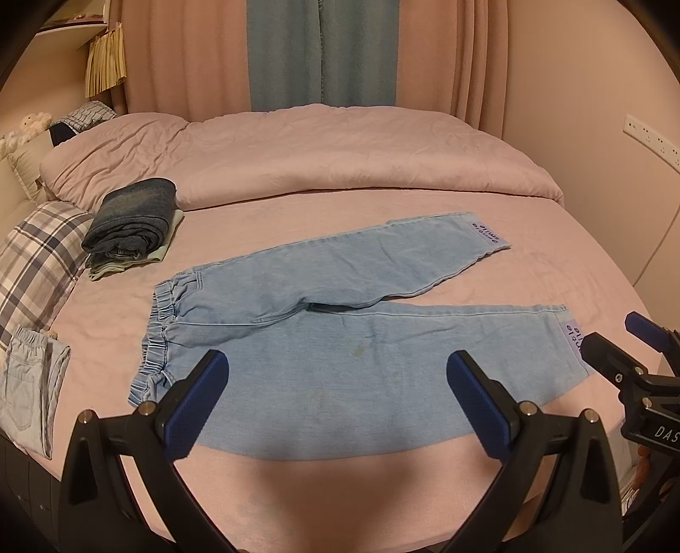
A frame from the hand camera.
What distance is the spot at pixel 399,403 from the camera at, in mm?
255
Tell me how far into the scene the spot at pixel 306,322 sits, measured from the camera. Measure in mm.
332
I'm checking: the spot at pixel 304,90 further than 2000 mm from the camera? (Y/N)
N
